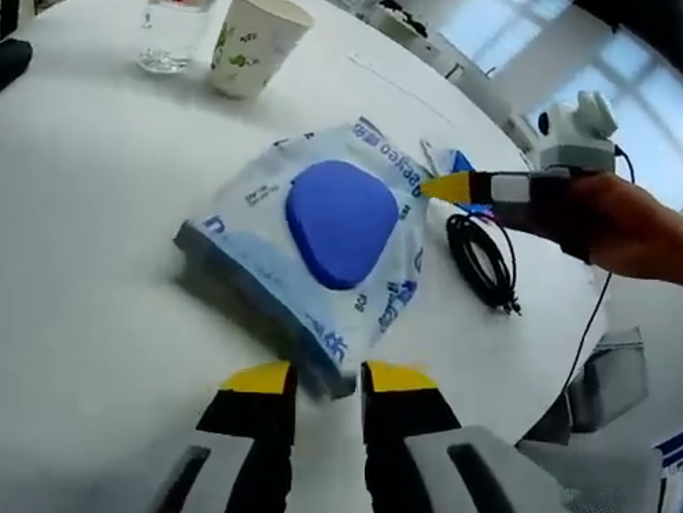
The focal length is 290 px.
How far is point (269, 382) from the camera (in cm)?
9.7
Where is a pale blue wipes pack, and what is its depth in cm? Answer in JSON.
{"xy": [325, 259], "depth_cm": 15.0}
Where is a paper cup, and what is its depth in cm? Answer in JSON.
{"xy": [264, 26], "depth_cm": 15.1}
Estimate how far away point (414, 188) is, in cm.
24.6
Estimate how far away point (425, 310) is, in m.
0.194
